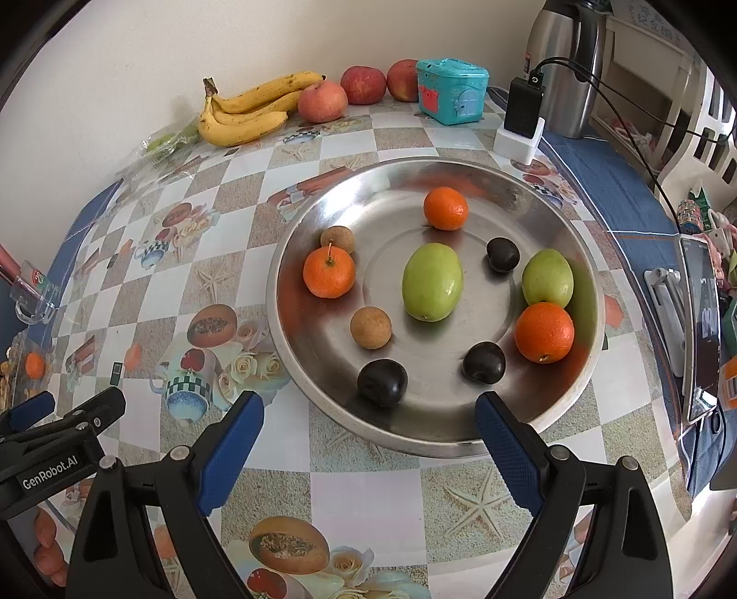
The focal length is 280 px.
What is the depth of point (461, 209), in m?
0.195
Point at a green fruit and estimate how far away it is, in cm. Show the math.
Position in the image: (433, 271)
Endpoints: (402, 282), (463, 282)
Apparent size = 463 - 402 = 61 px
True size ≈ 3.7 cm
Distance = focal length × true size / apparent size = 280 × 3.7 / 61 = 17.0 cm
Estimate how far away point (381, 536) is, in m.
0.127
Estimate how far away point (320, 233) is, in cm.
21.2
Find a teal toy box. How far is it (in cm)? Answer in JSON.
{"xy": [451, 86], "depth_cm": 24.5}
